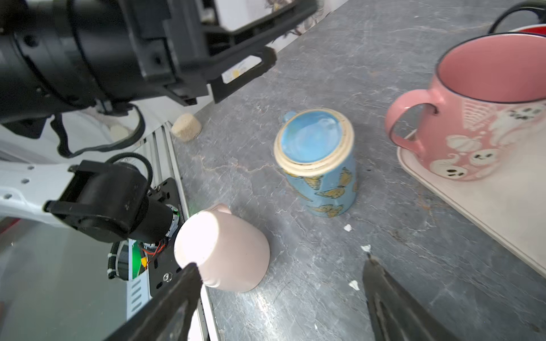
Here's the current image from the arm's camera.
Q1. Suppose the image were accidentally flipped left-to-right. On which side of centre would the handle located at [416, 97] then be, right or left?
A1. left

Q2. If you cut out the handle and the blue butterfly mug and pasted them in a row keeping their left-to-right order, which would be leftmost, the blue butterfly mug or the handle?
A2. the blue butterfly mug

